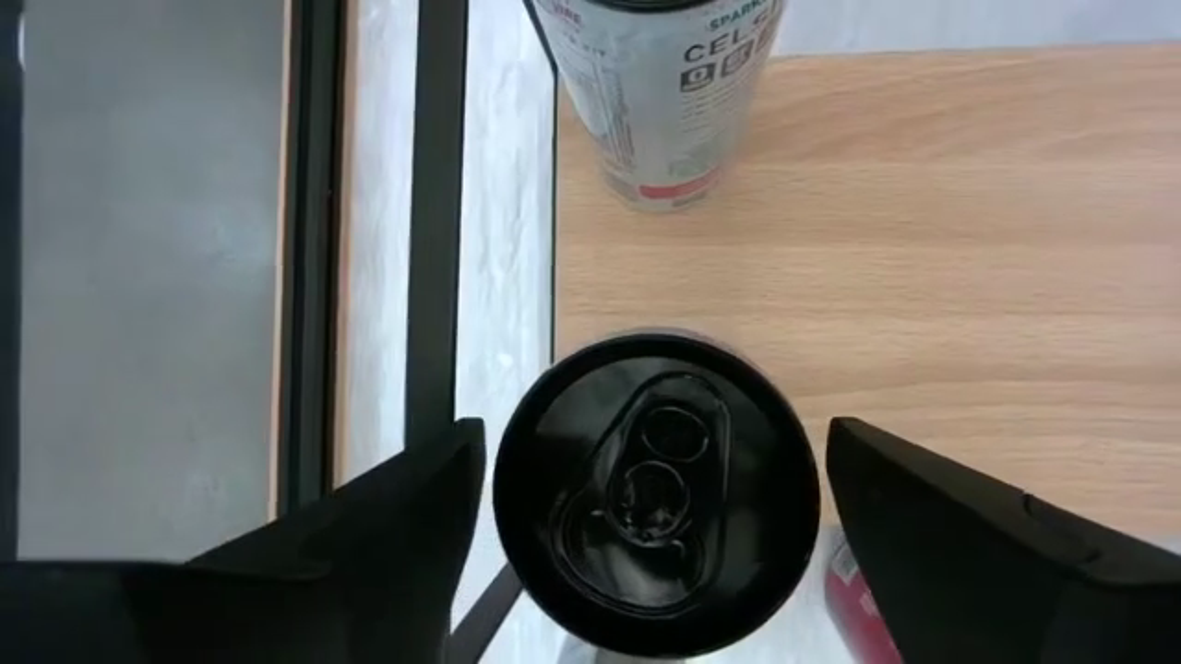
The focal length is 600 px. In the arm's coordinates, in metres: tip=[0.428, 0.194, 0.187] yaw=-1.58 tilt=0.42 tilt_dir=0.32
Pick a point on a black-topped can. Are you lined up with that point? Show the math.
Black-topped can: at (657, 497)
Going straight down, the gripper lands at: (650, 442)
Error right in the picture ~ 0.001 m
Error up in the picture ~ -0.008 m
Picture right, in the arm's axes = (cos(yaw), sin(yaw)) = (cos(-1.58), sin(-1.58)) = (-0.009, -1.000)
Picture up, in the arm's axes = (-sin(yaw), cos(yaw)) = (1.000, -0.009)
Move = error right * picture right + error up * picture up = 0.001 * (-0.009, -1.000) + (-0.008) * (1.000, -0.009) = (-0.008, -0.001) m
Goal = tip + move = (0.428, 0.194) + (-0.008, -0.001) = (0.420, 0.193) m
Distance to move = sqrt((-0.008)**2 + (-0.001)**2) = 0.008 m
Lined up (within 0.02 m)? 0.008 < 0.02, so yes
